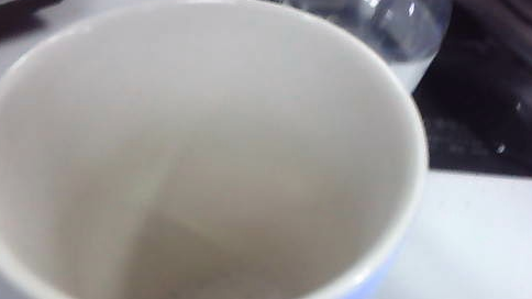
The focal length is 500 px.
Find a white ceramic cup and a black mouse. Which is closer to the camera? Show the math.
White ceramic cup: pixel (192, 172), depth ~ 14.5 cm
Black mouse: pixel (486, 87), depth ~ 32.8 cm
Depths: 14.5 < 32.8
Closer: white ceramic cup
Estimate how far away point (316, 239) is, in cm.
14.9
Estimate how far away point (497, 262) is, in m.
0.270
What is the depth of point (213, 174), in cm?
14.7
